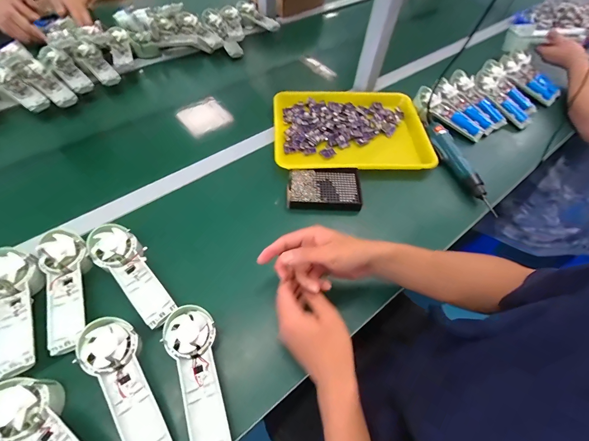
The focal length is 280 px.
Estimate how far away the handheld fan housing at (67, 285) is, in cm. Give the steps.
Endpoints: (58, 228), (72, 351)
Actual span ~ 17.7 cm
Span in the image = sqrt((72 - 58)**2 + (351 - 228)**2) = 124 px
Depth = focal length * actual span / span in the image = 280 * 17.7 / 124 = 40.0 cm
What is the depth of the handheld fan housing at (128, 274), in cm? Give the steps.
Endpoints: (95, 228), (168, 315)
Actual span ~ 16.7 cm
Span in the image = sqrt((168 - 95)**2 + (315 - 228)**2) = 114 px
Depth = focal length * actual span / span in the image = 280 * 16.7 / 114 = 41.0 cm
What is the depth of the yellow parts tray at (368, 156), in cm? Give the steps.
Endpoints: (273, 130), (425, 130)
Actual span ~ 34.4 cm
Span in the image = 425 - 273 = 152 px
Depth = focal length * actual span / span in the image = 280 * 34.4 / 152 = 63.4 cm
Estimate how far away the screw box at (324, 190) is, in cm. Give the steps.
Endpoints: (286, 190), (360, 190)
Actual span ~ 14.4 cm
Span in the image = 360 - 286 = 74 px
Depth = focal length * actual span / span in the image = 280 * 14.4 / 74 = 54.5 cm
